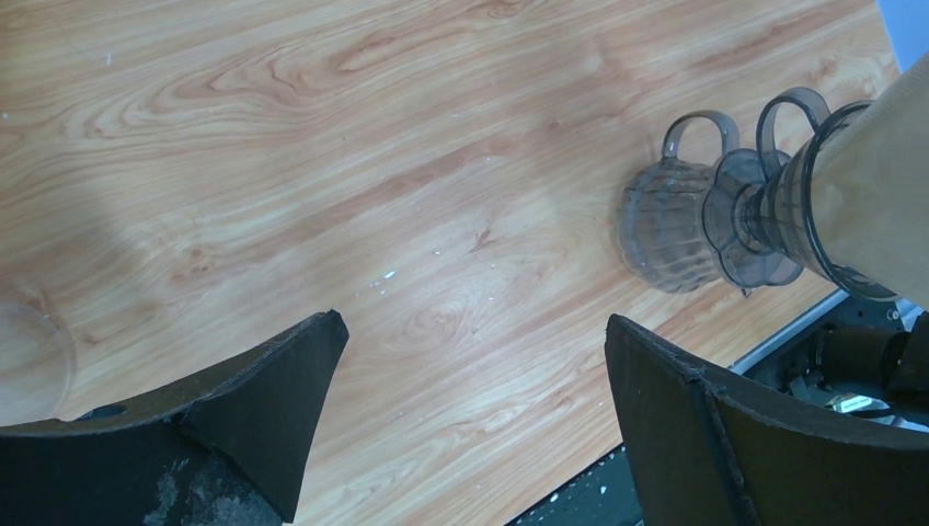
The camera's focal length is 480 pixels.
**Please say if the filter at <887, 175> is on the left or right of the tool.**
Right

**For alignment with the dripper at <767, 208>, what lateral step should the arm take?**
Right: 167mm

**How far forward of the tool tip is the filter at <887, 175>, along the tool axis?**
Approximately 85mm

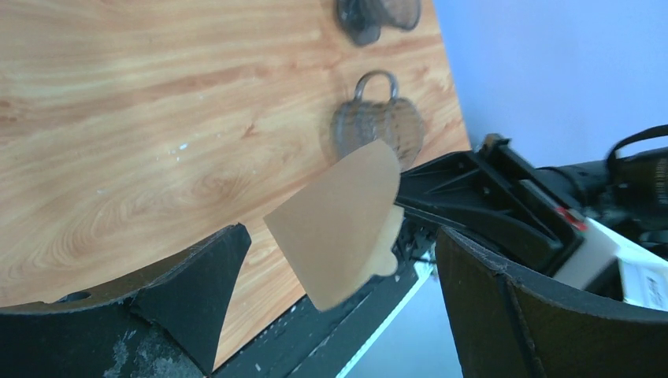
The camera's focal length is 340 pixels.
**Please say if the handle at <359, 86> is on the left or right of the tool.**
Right

**How far forward of the tool tip is the handle at <359, 86>, along the tool axis?**
Approximately 331mm

